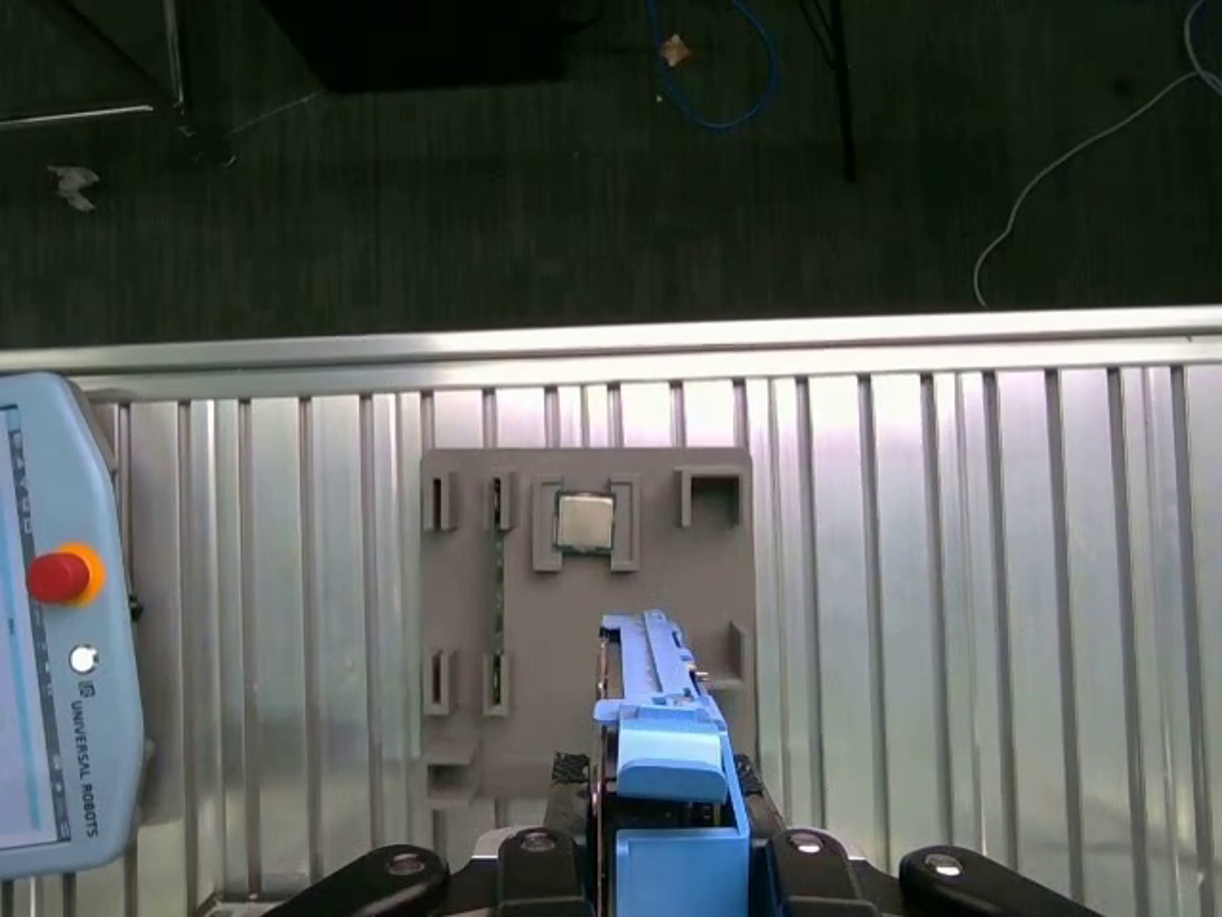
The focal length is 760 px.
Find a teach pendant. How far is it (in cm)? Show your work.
Position in the image: (58, 650)
Endpoints: (72, 386), (72, 872)
Span in the image = 872 − 386 = 486 px
Physical span ≈ 28.5 cm
Distance from the camera = focal length × physical span / span in the image = 760 × 28.5 / 486 = 44.6 cm
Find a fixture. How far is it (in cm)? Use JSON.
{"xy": [571, 572], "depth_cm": 46.6}
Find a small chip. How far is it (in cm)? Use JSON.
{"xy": [585, 528], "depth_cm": 45.7}
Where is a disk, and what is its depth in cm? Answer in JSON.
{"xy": [657, 726], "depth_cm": 13.3}
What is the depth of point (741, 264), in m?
1.305
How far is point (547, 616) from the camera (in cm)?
46.6
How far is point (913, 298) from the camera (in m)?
1.304
